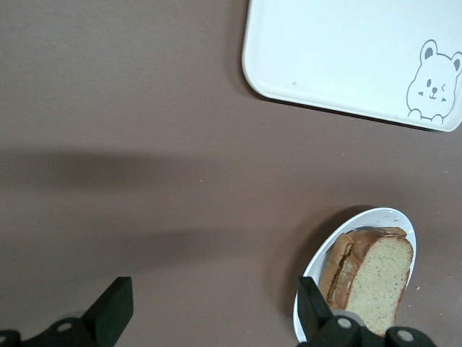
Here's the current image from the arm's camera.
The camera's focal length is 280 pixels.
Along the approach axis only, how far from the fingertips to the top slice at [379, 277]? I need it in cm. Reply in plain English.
The gripper's remaining advance to be level with the top slice at [379, 277] is 16.3 centimetres.
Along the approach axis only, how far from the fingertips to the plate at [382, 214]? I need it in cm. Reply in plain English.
The gripper's remaining advance to be level with the plate at [382, 214] is 18.8 centimetres.
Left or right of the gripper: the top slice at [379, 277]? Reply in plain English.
Compared with the jaws, the top slice at [379, 277] is off to the right.
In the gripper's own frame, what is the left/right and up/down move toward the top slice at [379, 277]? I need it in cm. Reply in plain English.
The in-plane displacement from the gripper axis to the top slice at [379, 277] amounts to 18.5 centimetres to the right and 7.4 centimetres down.
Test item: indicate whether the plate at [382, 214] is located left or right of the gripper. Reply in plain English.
Compared with the jaws, the plate at [382, 214] is off to the right.
